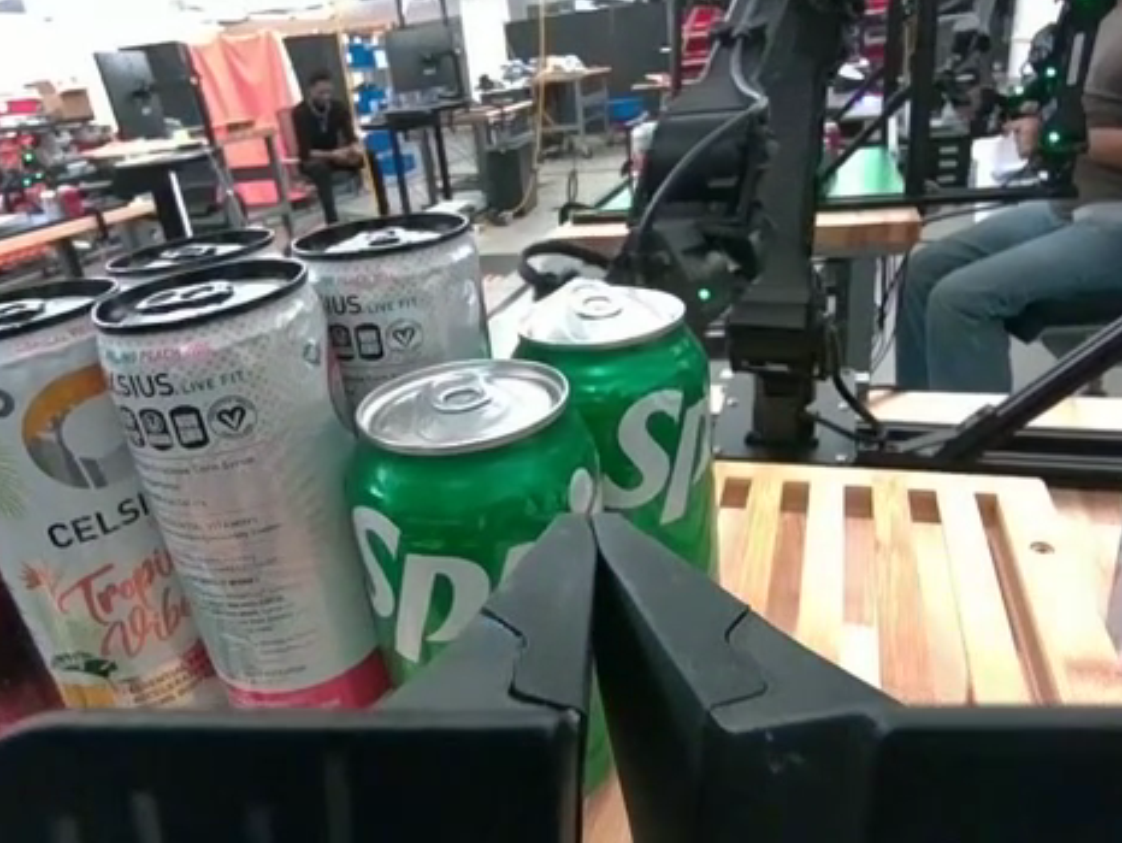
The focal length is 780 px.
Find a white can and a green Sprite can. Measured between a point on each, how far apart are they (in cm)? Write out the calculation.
White can: at (215, 357), depth ≈ 17.7 cm
Green Sprite can: at (605, 333), depth ≈ 22.6 cm
Offset across the image ≈ 9.4 cm
Depth offset = 22.6 − 17.7 = 4.9 cm
Total distance = √(offset across the image² + depth offset²) = √(9.4² + 4.9²) = 10.6 cm
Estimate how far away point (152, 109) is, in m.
3.894
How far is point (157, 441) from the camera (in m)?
0.184
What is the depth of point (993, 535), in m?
0.326
